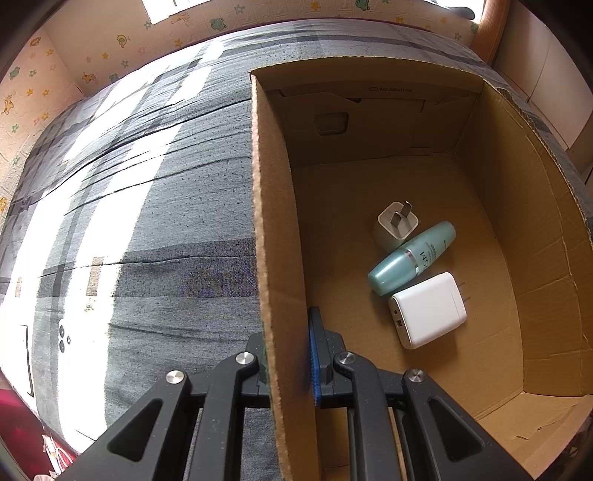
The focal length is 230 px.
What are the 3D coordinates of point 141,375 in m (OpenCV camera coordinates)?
(-0.142, 0.112, 0.159)

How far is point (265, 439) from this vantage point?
13.1 centimetres

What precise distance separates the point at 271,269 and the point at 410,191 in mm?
183

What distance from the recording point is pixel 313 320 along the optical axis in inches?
4.22

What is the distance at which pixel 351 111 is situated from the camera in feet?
0.529

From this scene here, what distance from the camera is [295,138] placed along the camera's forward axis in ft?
0.610

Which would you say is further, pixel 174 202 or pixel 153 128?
pixel 153 128

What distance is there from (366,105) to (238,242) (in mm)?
165

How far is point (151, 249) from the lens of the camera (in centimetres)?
21.0

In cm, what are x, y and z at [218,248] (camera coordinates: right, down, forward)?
(-6.7, -0.7, 19.9)

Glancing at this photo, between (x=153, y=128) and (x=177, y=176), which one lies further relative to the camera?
(x=153, y=128)

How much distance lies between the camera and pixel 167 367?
0.160 meters

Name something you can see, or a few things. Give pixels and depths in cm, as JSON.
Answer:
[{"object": "teal bottle", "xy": [411, 258], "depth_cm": 14.8}, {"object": "small white plug", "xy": [396, 226], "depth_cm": 15.5}, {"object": "flat white charger", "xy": [428, 309], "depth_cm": 13.1}]

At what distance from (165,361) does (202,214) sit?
14.6cm

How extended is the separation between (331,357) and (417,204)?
172 mm

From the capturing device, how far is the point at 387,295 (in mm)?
165

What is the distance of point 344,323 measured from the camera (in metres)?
0.162

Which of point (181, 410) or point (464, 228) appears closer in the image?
point (181, 410)
